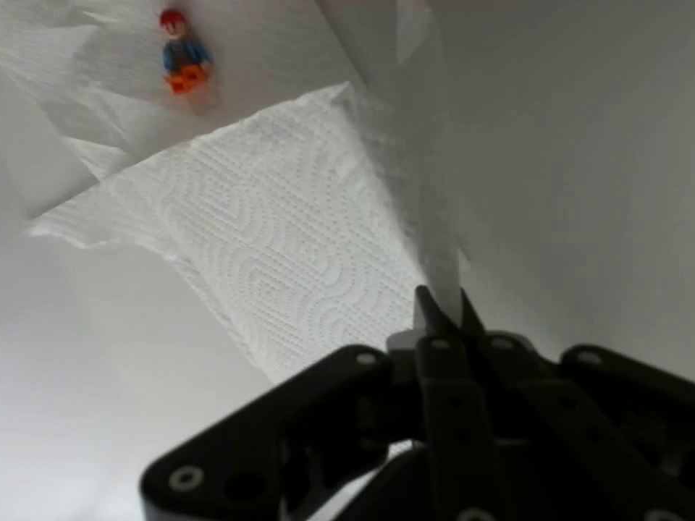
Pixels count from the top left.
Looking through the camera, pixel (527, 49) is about 0.242 meters away.
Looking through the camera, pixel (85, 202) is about 0.308 meters away.
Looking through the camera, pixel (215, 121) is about 0.275 meters away.
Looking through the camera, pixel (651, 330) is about 0.297 meters away.
